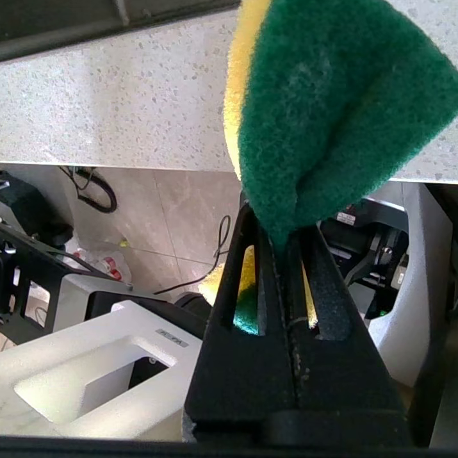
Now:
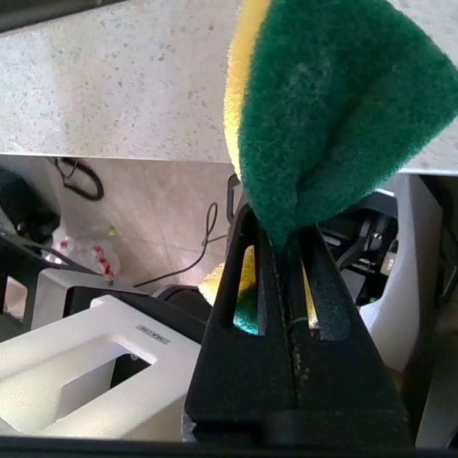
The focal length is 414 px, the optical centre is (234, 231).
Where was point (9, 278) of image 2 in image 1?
[32, 284]
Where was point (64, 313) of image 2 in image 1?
[85, 317]
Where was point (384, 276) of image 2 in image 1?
[394, 290]
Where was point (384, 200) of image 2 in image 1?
[395, 214]
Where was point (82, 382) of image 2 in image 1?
[104, 381]
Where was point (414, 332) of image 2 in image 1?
[425, 346]
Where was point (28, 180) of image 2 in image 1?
[43, 191]
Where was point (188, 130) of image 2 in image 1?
[216, 143]
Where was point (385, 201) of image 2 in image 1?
[395, 215]
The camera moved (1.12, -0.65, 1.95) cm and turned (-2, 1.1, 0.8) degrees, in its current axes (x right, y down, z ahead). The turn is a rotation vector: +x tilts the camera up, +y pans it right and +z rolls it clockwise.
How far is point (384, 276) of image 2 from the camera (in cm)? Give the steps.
In image 1: (394, 290)
Lens distortion: small
Without the rotation = (394, 290) rotated by (2, -1.1, -0.8) degrees = (385, 273)
Parallax in y = 273 - 276 = -3 px, too small to triangulate
Depth ≈ 106.1 cm
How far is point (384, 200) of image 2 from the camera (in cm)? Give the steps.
In image 1: (395, 214)
Lens distortion: small
Without the rotation = (395, 214) rotated by (2, -1.1, -0.8) degrees = (386, 197)
Parallax in y = 197 - 200 = -3 px, too small to triangulate
Depth ≈ 86.3 cm
